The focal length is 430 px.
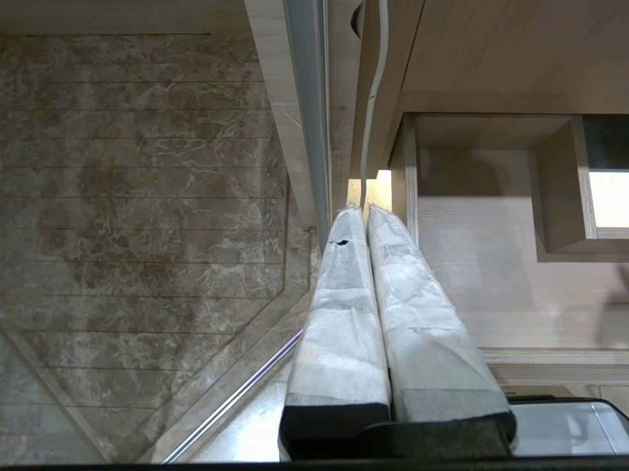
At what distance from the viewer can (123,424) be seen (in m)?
0.911

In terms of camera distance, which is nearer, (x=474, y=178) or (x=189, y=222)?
(x=474, y=178)

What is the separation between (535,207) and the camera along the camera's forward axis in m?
0.748

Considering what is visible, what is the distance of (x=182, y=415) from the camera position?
906mm

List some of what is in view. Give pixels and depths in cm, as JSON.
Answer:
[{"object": "marble floor", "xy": [124, 216], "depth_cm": 103.7}]

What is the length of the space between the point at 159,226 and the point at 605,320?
93.5cm

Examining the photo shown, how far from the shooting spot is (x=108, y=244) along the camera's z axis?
1.019m

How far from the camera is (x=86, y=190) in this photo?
106.1 centimetres

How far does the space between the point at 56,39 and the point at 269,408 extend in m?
1.128

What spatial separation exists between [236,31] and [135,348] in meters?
0.849

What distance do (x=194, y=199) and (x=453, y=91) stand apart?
27.29 inches

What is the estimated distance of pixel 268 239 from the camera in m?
1.010

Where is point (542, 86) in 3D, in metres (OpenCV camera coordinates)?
(0.284, -0.186, 0.528)

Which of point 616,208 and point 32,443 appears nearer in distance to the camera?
point 616,208

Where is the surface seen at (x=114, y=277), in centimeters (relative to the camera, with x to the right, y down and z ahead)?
(-46.5, 9.7, 99.6)

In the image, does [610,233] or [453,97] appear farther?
[610,233]

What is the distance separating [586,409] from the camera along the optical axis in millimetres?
680

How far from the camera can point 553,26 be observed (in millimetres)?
423
